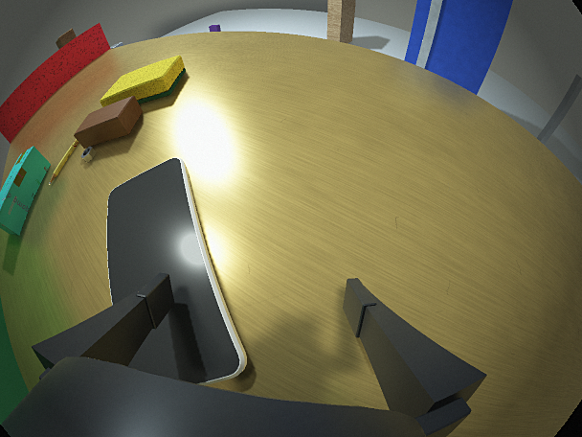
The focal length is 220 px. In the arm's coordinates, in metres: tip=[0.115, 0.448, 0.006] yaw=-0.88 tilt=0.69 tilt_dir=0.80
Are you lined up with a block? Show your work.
Block: pixel (109, 123)
Where the gripper would land if lowered vertically: (258, 298)
Offset right in the image ≈ -0.163 m
Offset up in the image ≈ 0.144 m
Image right, in the arm's axes = (cos(yaw), sin(yaw)) = (cos(-0.88), sin(-0.88)) = (0.637, -0.771)
Image up, in the arm's axes = (-sin(yaw), cos(yaw)) = (0.771, 0.637)
Move = offset right × image right + offset up × image up = -0.163 × (0.637, -0.771) + 0.144 × (0.771, 0.637) = (0.007, 0.217) m
New position = tip + move = (0.115, 0.448) + (0.007, 0.217) = (0.122, 0.665) m
Length of the move = √(0.007² + 0.217²) = 0.217 m
Lined up (within 0.02 m)? 0.217 ≥ 0.02, so no
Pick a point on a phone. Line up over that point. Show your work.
Phone: pixel (176, 248)
Where the gripper would land if lowered vertically: (258, 298)
Offset right in the image ≈ -0.046 m
Offset up in the image ≈ 0.023 m
Image right, in the arm's axes = (cos(yaw), sin(yaw)) = (cos(-0.88), sin(-0.88)) = (0.637, -0.771)
Image up, in the arm's axes = (-sin(yaw), cos(yaw)) = (0.771, 0.637)
Move = offset right × image right + offset up × image up = -0.046 × (0.637, -0.771) + 0.023 × (0.771, 0.637) = (-0.012, 0.050) m
New position = tip + move = (0.115, 0.448) + (-0.012, 0.050) = (0.103, 0.498) m
Length of the move = √((-0.012)² + 0.050²) = 0.051 m
Lined up before the move (within 0.02 m)? 0.051 ≥ 0.02, so no
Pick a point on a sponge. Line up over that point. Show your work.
Sponge: pixel (146, 82)
Where the gripper would land if lowered vertically: (258, 298)
Offset right in the image ≈ -0.143 m
Offset up in the image ≈ 0.207 m
Image right, in the arm's axes = (cos(yaw), sin(yaw)) = (cos(-0.88), sin(-0.88)) = (0.637, -0.771)
Image up, in the arm's axes = (-sin(yaw), cos(yaw)) = (0.771, 0.637)
Move = offset right × image right + offset up × image up = -0.143 × (0.637, -0.771) + 0.207 × (0.771, 0.637) = (0.069, 0.242) m
New position = tip + move = (0.115, 0.448) + (0.069, 0.242) = (0.184, 0.690) m
Length of the move = √(0.069² + 0.242²) = 0.252 m
Lined up before the move (within 0.02 m)? 0.252 ≥ 0.02, so no
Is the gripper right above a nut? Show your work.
Nut: pixel (89, 155)
Where the gripper would land if lowered vertically: (258, 298)
Offset right in the image ≈ -0.195 m
Offset up in the image ≈ 0.119 m
Image right, in the arm's axes = (cos(yaw), sin(yaw)) = (cos(-0.88), sin(-0.88)) = (0.637, -0.771)
Image up, in the arm's axes = (-sin(yaw), cos(yaw)) = (0.771, 0.637)
Move = offset right × image right + offset up × image up = -0.195 × (0.637, -0.771) + 0.119 × (0.771, 0.637) = (-0.032, 0.226) m
New position = tip + move = (0.115, 0.448) + (-0.032, 0.226) = (0.083, 0.674) m
Length of the move = √((-0.032)² + 0.226²) = 0.228 m
Lined up (within 0.02 m)? 0.228 ≥ 0.02, so no
